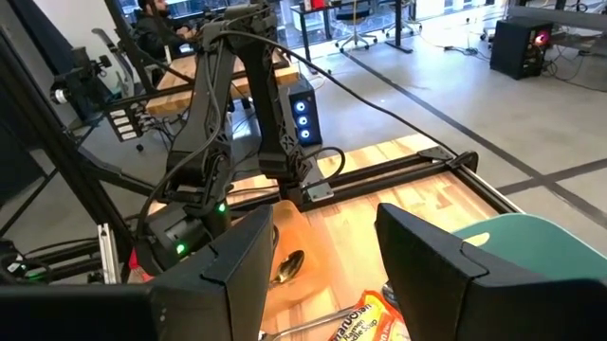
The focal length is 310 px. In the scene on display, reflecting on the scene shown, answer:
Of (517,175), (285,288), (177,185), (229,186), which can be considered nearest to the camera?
(177,185)

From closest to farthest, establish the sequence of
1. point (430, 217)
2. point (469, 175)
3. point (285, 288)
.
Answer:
point (285, 288), point (430, 217), point (469, 175)

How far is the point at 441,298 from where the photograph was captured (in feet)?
0.239

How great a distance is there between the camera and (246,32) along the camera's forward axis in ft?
1.450

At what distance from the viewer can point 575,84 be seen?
9.105ft

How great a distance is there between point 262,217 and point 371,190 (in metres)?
0.625

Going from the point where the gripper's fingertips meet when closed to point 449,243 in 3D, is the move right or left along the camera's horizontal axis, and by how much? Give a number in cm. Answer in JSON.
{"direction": "right", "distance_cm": 2.6}

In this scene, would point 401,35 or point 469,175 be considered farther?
point 401,35

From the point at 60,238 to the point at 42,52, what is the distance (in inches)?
88.81

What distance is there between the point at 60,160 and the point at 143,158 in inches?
100.26

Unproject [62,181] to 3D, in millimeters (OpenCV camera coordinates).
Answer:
(-2301, 130, 2936)

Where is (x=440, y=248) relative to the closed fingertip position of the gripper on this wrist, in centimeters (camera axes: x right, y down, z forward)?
(2.3, 0.1, -3.5)

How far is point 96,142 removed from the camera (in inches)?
132.97

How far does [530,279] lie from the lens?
0.201 ft

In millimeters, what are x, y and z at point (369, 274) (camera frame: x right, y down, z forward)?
(115, 181, 525)

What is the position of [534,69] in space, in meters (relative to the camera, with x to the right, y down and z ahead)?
(2.313, -0.978, 3.039)

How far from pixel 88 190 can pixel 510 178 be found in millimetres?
2173

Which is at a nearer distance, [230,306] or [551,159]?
[230,306]

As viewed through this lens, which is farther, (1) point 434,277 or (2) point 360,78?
(2) point 360,78

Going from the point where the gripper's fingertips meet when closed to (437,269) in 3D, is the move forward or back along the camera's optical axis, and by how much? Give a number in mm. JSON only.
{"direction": "back", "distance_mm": 36}

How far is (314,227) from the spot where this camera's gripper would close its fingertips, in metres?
0.539

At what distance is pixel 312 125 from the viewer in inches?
99.75

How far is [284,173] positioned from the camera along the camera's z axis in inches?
23.84

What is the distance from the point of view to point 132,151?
118.50 inches

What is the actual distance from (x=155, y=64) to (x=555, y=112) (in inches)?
116.85

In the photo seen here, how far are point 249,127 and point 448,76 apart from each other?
7.545 ft

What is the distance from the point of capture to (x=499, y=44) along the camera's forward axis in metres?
3.175
